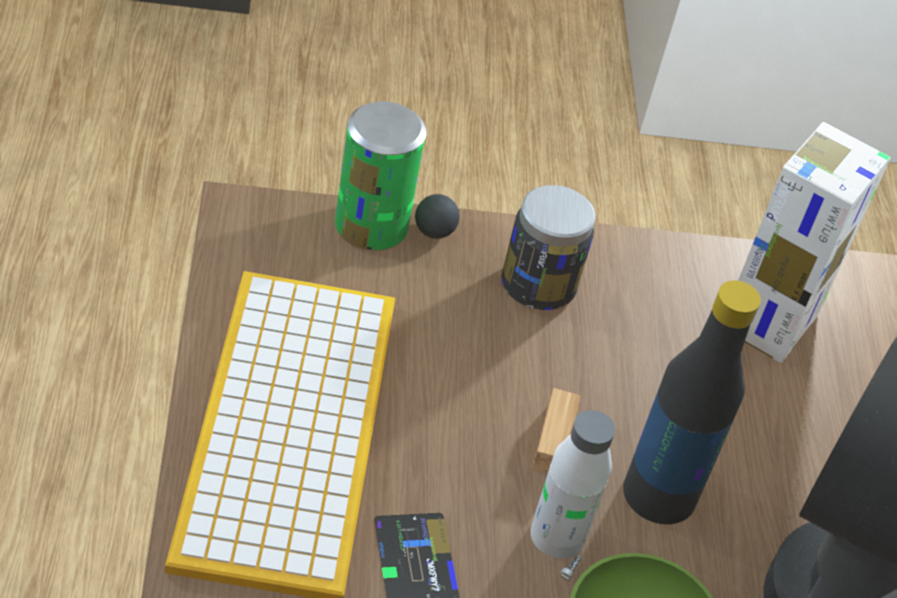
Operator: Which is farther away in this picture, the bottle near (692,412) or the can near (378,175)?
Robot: the can
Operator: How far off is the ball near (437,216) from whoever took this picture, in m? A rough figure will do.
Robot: 1.4 m
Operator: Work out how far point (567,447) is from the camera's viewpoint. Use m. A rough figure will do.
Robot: 1.2 m
